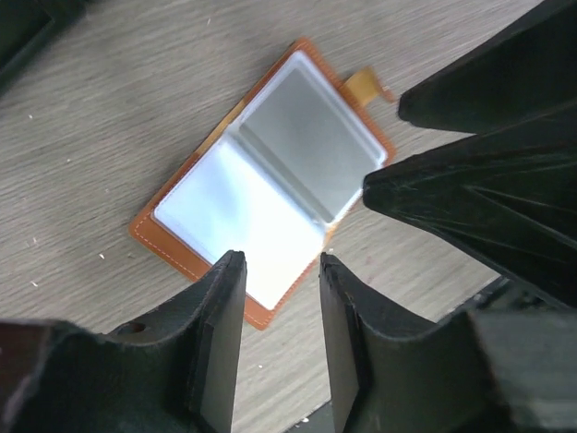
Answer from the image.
Is the spot at (32, 293) more than 42 centimeters from where the picture was taken? No.
Estimate the real-world distance between the spot at (304, 239) and the spot at (216, 366). Report lengths in centimetres. Leave out the unit. 14.8
Compute the depth of the spot at (304, 239) in camera coordinates. Report lengths in centimetres. Leave out the unit. 23.2
If I'm looking through this camera, how far away is the spot at (371, 124)? Report lengths in centimetres. Leave out the unit. 25.2
Compute the depth of the spot at (270, 177) in camera coordinates. Report lengths in centimetres. Leave out the unit. 22.0
Is the spot at (43, 159) nearer the camera than the spot at (197, 374) is? No.
Checking: how far is the spot at (216, 366) from my camera right now? Report lengths in centimetres. Leave out the unit. 8.9
